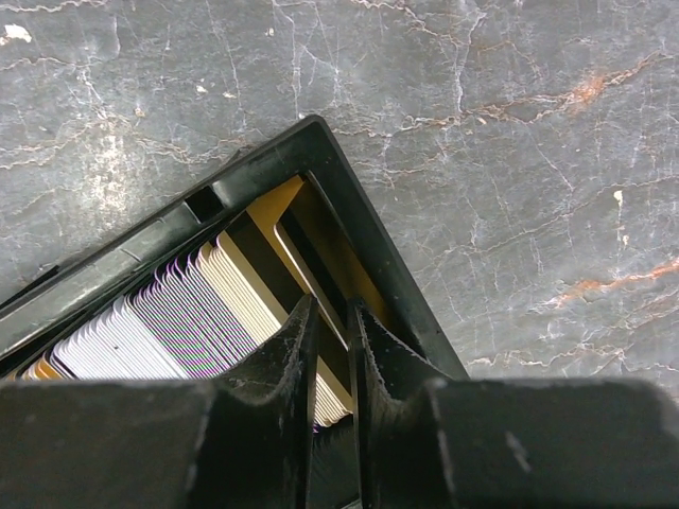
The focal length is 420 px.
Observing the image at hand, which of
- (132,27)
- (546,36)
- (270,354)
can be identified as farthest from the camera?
(546,36)

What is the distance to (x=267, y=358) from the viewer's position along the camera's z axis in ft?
0.296

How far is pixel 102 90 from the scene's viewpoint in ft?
0.518

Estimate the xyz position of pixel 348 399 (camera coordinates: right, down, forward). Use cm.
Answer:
(0.4, 5.5, 16.0)

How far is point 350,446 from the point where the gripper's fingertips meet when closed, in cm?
5.6

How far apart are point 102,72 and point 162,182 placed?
45 millimetres

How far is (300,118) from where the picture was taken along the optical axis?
17.2cm

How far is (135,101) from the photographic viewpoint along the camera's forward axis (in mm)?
161

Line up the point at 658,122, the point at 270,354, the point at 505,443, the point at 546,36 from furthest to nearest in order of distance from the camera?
the point at 658,122
the point at 546,36
the point at 270,354
the point at 505,443

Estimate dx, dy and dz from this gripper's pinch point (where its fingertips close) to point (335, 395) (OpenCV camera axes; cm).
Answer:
(0.1, 3.6, 0.9)

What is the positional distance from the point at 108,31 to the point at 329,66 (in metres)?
0.083

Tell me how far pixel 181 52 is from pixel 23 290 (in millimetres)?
119

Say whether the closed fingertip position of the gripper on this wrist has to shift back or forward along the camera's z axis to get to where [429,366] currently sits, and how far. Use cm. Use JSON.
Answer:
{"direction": "back", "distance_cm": 6.4}

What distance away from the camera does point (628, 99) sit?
193 millimetres

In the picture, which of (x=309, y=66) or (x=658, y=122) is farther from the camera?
(x=658, y=122)

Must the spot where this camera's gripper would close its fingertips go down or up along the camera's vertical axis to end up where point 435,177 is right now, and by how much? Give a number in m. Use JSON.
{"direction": "up", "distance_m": 0.053}

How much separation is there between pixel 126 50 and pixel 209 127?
1.56 inches

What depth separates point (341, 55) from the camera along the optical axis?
0.549 feet

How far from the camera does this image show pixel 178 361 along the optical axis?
0.143 m

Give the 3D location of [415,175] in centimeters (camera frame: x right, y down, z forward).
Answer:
(3.5, -3.6, 18.8)

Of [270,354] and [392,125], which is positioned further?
[392,125]

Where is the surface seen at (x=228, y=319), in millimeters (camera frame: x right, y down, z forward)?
(-37, 21, 140)

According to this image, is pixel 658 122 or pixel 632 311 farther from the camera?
pixel 632 311

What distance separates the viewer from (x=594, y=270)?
220 millimetres

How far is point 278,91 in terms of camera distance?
0.550ft

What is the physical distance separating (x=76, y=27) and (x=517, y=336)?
0.243 m

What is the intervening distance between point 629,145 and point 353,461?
19.4cm
